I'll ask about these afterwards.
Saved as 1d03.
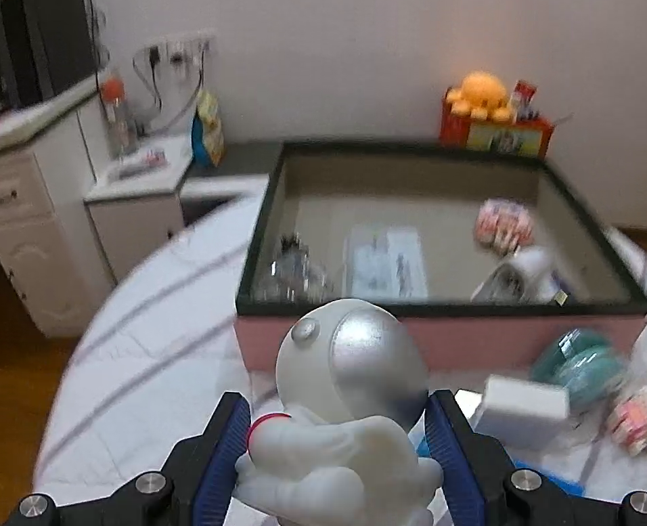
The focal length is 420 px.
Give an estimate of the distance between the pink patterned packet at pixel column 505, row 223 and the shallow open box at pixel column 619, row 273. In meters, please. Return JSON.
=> {"value_m": 0.113}
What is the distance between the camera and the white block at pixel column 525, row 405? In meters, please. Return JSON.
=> {"value_m": 0.194}
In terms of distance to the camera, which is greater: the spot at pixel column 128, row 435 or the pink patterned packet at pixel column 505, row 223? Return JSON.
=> {"value": "pink patterned packet at pixel column 505, row 223"}
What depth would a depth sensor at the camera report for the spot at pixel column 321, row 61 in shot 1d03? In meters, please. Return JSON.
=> {"value_m": 1.218}
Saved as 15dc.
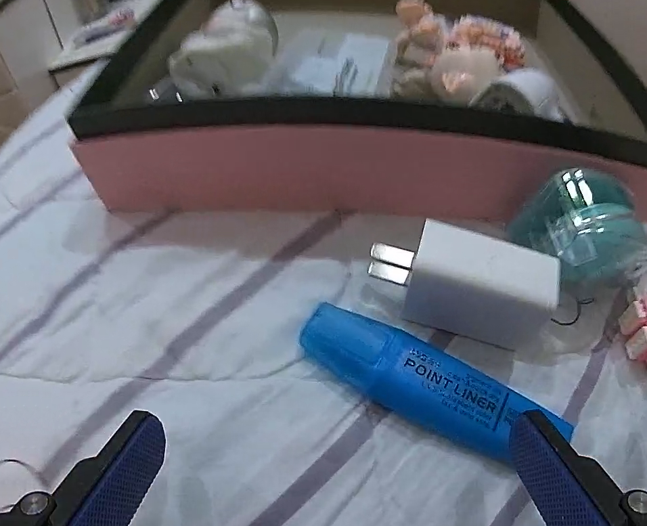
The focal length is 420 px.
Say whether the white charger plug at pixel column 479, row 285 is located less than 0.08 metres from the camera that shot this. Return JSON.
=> {"value": false}
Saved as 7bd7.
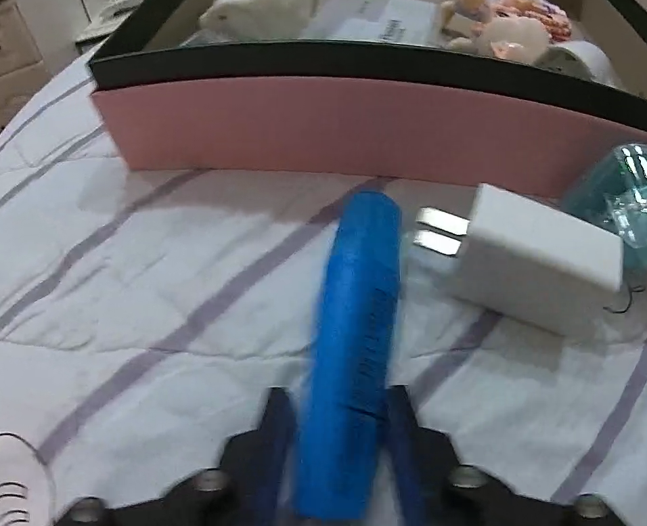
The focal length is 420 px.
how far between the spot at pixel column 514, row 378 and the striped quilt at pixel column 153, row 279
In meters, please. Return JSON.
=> {"value_m": 0.128}
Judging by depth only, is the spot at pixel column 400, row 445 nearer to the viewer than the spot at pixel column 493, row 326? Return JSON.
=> {"value": true}
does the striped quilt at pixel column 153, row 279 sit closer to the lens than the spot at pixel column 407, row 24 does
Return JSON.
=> {"value": true}
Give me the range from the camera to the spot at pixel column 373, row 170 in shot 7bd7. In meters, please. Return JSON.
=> {"value_m": 0.166}
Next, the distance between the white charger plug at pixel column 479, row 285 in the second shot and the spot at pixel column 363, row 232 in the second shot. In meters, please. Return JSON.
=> {"value_m": 0.063}
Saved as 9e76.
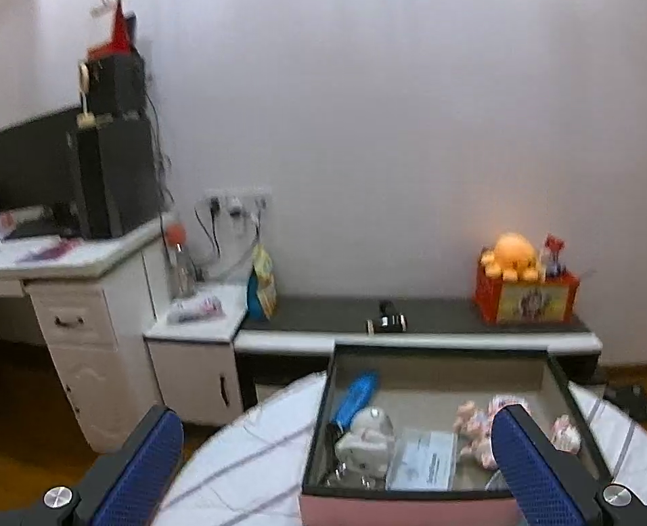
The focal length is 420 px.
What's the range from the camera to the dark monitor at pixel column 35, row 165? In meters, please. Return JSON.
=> {"value_m": 1.292}
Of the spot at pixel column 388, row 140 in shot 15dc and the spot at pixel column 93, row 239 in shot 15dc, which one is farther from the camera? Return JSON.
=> {"value": "spot at pixel column 93, row 239 in shot 15dc"}
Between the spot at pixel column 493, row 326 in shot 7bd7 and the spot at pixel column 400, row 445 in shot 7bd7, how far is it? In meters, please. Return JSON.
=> {"value_m": 0.059}
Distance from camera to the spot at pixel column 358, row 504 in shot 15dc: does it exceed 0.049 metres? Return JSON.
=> {"value": true}
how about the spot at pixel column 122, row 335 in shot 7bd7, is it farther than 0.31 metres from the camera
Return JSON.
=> {"value": false}
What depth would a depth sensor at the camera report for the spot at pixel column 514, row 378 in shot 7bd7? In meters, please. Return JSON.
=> {"value_m": 0.120}
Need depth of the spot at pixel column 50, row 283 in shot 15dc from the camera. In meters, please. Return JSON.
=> {"value_m": 0.161}
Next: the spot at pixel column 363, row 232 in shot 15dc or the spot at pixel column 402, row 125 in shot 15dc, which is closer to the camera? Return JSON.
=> {"value": "spot at pixel column 402, row 125 in shot 15dc"}
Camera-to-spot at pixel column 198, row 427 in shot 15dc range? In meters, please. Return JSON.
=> {"value_m": 0.129}
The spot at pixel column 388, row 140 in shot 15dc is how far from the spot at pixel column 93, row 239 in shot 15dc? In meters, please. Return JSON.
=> {"value_m": 0.137}
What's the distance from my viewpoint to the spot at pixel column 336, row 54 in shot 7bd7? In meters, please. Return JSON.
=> {"value_m": 0.126}
